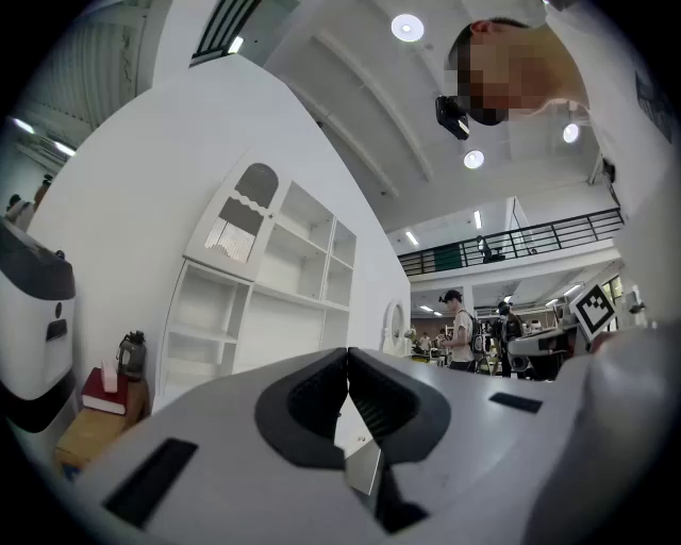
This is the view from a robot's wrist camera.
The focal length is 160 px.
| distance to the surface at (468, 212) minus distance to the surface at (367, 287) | 257 cm |
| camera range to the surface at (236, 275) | 57 cm |
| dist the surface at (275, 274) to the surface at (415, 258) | 432 cm |
